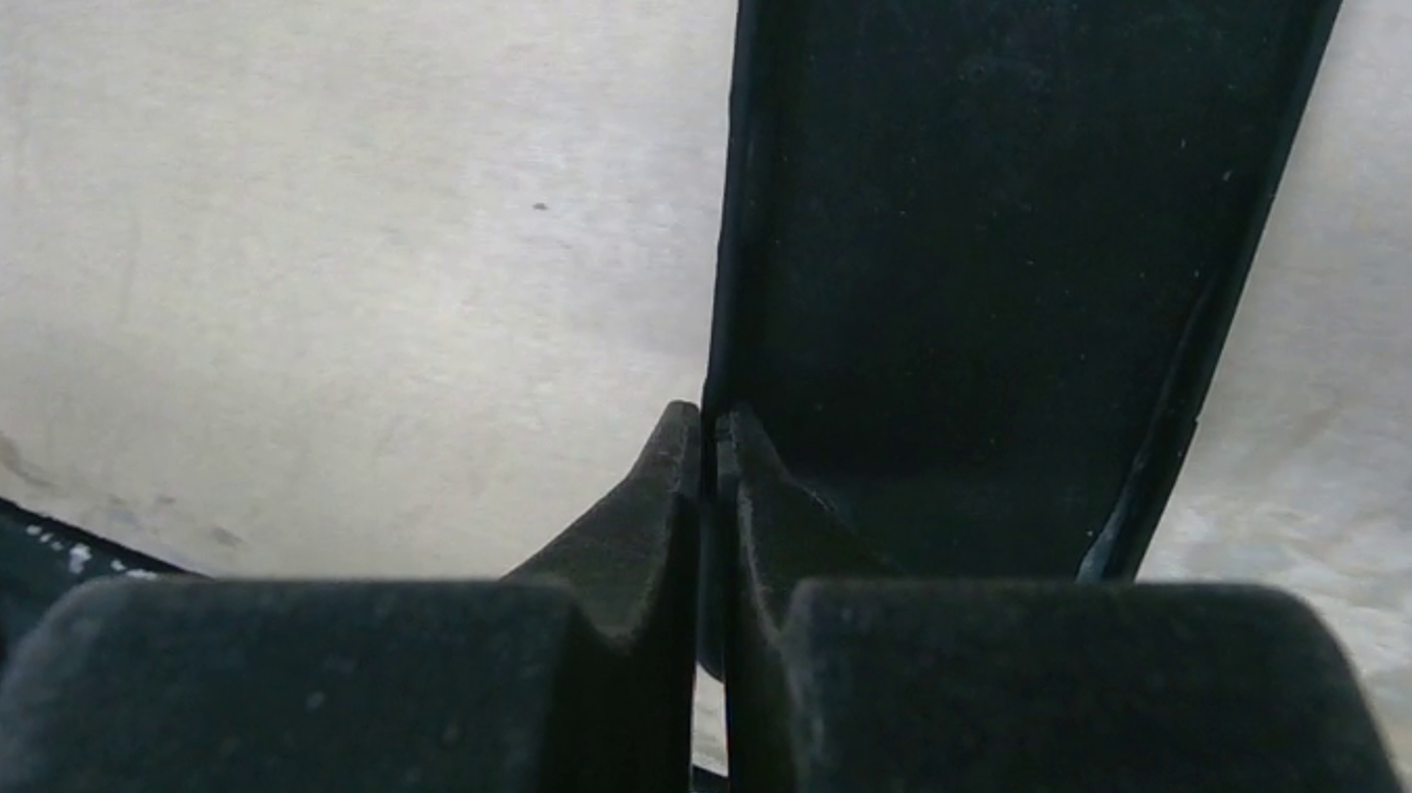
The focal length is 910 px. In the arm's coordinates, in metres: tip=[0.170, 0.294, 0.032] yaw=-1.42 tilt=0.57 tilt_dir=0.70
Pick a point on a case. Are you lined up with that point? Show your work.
Case: pixel (1040, 149)
Where the gripper would land: (733, 388)
Gap right in the image ≈ 0.046 m
Gap up in the image ≈ 0.045 m
Image right, in the arm's axes = (cos(yaw), sin(yaw)) = (cos(-1.42), sin(-1.42)) = (0.150, -0.989)
Image up, in the arm's axes = (-sin(yaw), cos(yaw)) = (0.989, 0.150)
Move = gap right × image right + gap up × image up = 0.046 × (0.150, -0.989) + 0.045 × (0.989, 0.150) = (0.051, -0.039) m
Goal = tip + move = (0.170, 0.294) + (0.051, -0.039) = (0.221, 0.255) m
Length of the move = √(0.051² + (-0.039)²) = 0.064 m
Lined up (within 0.02 m)? 0.064 ≥ 0.02, so no
